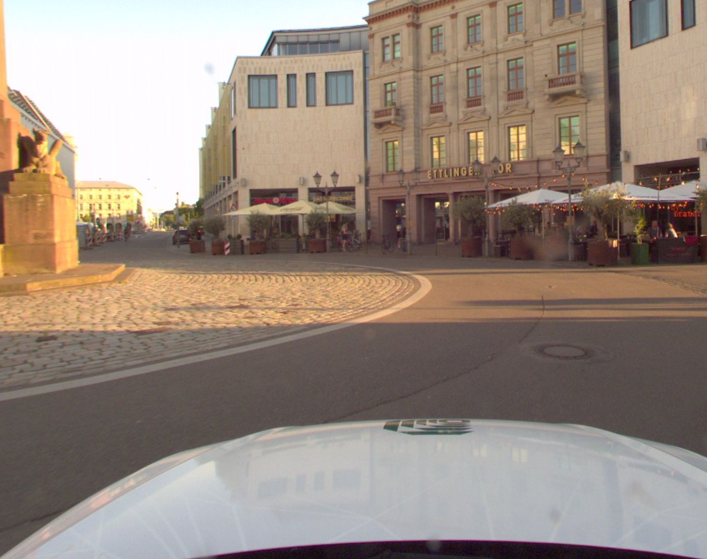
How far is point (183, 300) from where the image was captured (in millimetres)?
10512

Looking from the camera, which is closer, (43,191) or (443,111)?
(43,191)

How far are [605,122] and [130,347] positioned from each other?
2731cm

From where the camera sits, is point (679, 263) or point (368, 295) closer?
point (368, 295)

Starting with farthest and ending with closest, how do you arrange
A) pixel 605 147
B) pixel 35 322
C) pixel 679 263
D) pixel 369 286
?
pixel 605 147, pixel 679 263, pixel 369 286, pixel 35 322

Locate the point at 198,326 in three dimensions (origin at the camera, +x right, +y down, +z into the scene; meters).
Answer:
(-2.13, 0.62, 7.99)

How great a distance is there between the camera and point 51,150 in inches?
554

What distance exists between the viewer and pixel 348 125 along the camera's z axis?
126 feet

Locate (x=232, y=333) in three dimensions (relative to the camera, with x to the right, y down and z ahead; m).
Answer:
(-1.55, 0.68, 7.42)

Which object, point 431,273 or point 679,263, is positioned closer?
point 431,273

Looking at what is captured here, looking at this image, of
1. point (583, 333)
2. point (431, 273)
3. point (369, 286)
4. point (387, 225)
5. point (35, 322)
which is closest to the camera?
point (583, 333)

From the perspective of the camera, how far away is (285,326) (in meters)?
7.71

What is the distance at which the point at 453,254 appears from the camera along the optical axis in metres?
25.8

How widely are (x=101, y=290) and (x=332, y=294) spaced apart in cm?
504

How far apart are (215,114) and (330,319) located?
50598mm

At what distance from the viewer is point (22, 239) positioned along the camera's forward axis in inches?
512

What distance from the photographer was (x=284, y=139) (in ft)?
131

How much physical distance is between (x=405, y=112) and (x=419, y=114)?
942 mm

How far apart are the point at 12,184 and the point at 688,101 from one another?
2556 centimetres

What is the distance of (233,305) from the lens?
978cm

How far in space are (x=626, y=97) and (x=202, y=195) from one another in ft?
194

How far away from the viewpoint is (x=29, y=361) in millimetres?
6263

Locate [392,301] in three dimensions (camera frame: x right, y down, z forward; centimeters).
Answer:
(77, 39, 988)
